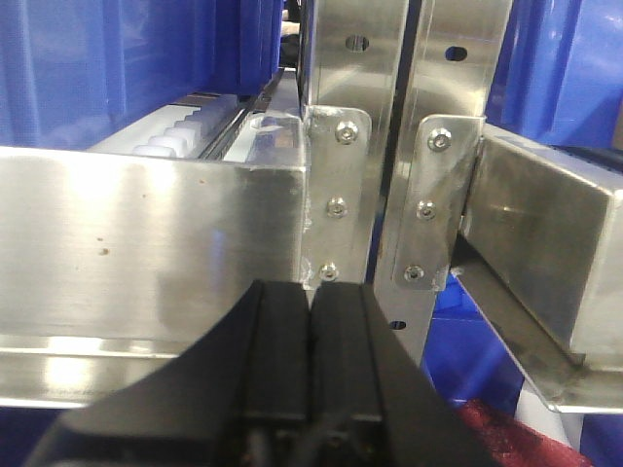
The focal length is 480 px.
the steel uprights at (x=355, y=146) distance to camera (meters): 0.278
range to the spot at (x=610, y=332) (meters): 0.203
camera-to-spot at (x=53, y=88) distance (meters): 0.198
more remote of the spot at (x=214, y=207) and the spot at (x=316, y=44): spot at (x=316, y=44)
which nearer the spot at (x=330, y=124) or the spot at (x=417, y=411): spot at (x=417, y=411)
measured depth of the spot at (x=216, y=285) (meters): 0.170
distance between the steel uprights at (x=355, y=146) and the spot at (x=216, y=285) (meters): 0.141
